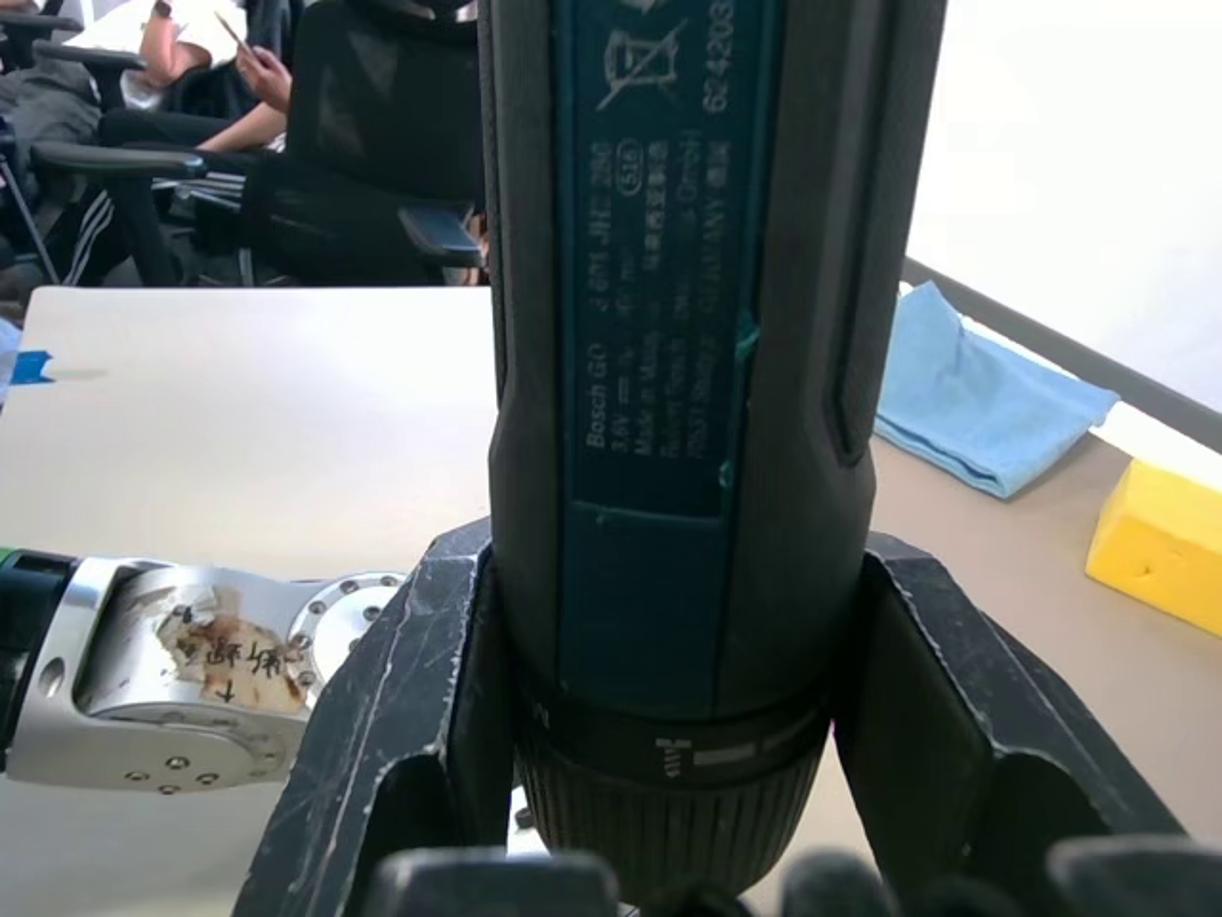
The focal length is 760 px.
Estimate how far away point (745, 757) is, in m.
0.072
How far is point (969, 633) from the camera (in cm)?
6.6
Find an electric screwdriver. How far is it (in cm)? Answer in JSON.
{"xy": [707, 161], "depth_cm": 5.4}
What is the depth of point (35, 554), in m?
0.197
